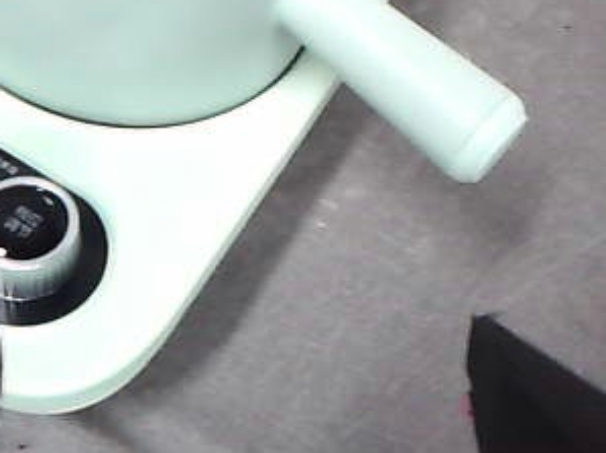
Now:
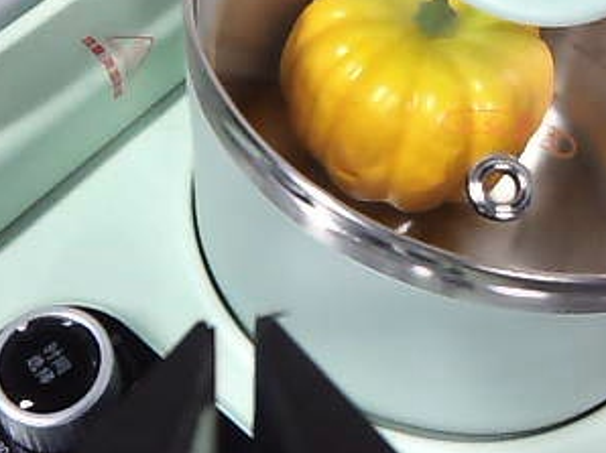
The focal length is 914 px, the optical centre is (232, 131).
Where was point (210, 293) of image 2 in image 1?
out of view
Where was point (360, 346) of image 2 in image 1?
[56, 38]
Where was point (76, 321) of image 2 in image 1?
out of view
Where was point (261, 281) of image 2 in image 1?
out of view
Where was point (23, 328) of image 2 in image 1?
out of view
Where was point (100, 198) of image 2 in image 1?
out of view
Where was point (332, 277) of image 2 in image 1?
out of view
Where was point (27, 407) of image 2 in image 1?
out of view
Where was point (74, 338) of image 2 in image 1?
out of view
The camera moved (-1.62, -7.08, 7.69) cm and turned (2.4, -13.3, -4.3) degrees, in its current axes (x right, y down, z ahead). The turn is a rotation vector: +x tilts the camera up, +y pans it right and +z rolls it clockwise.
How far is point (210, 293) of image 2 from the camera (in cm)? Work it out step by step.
In image 1: out of view, so can't triangulate
Estimated depth ≈ 27.3 cm
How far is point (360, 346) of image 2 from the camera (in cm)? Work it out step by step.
In image 1: (56, 38)
Lens distortion: small
Without the rotation = (56, 38) rotated by (-2.4, 13.3, 4.3) degrees = (276, 73)
Disparity in y = 73 − 346 = -273 px
Pixels from centre = 73 − 131 = -58 px
Depth = (focal length × move down − pixels from centre × move ahead) ÷ disparity = (914 × (-7.08) − (-58) × 7.69) ÷ (-273) = (-6471.12 − (-446.02)) ÷ (-273) = -6025.1 ÷ (-273) = 22.1 cm
